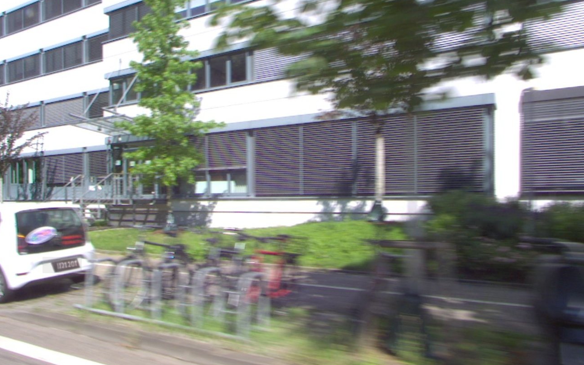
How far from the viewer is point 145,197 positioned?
19.9 m

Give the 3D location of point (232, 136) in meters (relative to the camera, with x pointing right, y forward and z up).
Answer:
(-2.46, 18.18, 1.82)

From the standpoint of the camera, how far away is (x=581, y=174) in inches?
549

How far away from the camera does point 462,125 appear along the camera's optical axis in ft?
46.6

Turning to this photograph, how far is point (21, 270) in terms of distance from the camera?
249 inches

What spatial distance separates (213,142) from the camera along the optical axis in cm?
1868

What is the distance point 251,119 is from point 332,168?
3.76 metres

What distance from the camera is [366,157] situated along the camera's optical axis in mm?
15617

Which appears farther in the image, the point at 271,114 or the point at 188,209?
the point at 188,209

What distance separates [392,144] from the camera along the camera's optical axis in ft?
49.9

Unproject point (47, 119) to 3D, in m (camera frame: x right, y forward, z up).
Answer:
(-14.98, 26.11, 3.76)

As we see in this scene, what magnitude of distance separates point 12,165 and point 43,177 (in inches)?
144

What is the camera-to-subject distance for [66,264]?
22.8ft

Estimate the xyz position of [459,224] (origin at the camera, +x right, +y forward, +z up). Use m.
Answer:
(3.21, 8.87, -0.79)

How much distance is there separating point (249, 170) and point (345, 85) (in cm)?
1287

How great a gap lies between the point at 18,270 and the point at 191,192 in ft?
40.5

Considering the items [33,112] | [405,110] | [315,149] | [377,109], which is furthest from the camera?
[33,112]

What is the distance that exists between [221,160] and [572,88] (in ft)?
40.0

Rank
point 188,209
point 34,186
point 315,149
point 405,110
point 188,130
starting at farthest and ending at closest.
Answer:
1. point 34,186
2. point 188,209
3. point 315,149
4. point 188,130
5. point 405,110

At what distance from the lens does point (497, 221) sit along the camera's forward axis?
8678 mm

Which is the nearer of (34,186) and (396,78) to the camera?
(396,78)

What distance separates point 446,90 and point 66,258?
20.1 ft
